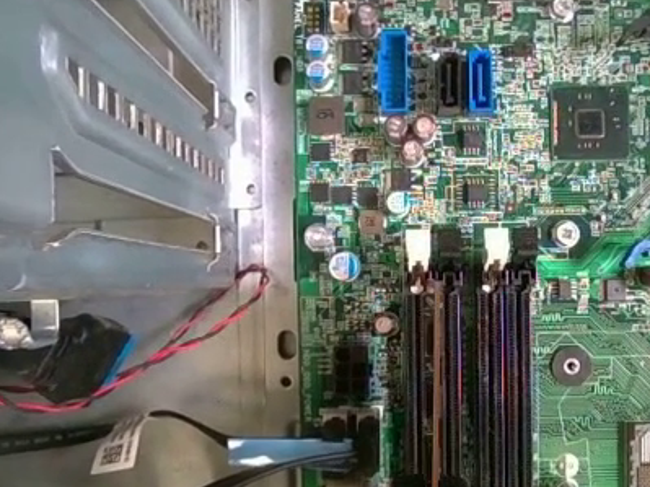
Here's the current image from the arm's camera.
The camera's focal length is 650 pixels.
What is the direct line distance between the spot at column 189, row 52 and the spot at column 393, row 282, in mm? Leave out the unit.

81

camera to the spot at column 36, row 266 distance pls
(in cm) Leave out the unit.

9

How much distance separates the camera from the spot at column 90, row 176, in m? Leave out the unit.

0.10

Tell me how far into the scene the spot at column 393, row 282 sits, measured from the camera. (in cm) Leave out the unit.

19

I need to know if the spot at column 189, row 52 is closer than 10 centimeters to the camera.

No

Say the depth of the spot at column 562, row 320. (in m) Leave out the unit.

0.18

